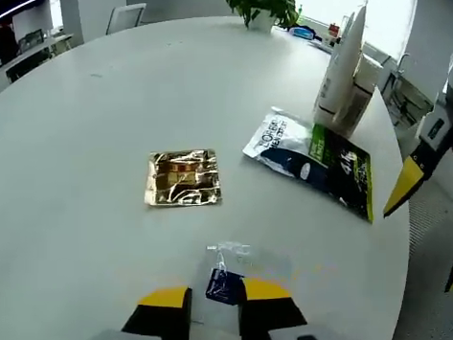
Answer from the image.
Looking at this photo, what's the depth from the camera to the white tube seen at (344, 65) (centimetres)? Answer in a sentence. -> From the lens, the white tube seen at (344, 65) is about 15.8 centimetres away.
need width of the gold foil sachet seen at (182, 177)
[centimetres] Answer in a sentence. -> The gold foil sachet seen at (182, 177) has a width of 6.4 centimetres.
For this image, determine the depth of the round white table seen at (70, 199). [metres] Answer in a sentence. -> In this image, the depth of the round white table seen at (70, 199) is roughly 0.156 metres.
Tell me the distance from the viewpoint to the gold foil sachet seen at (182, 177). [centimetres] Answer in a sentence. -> From where the picture was taken, the gold foil sachet seen at (182, 177) is about 17.8 centimetres away.
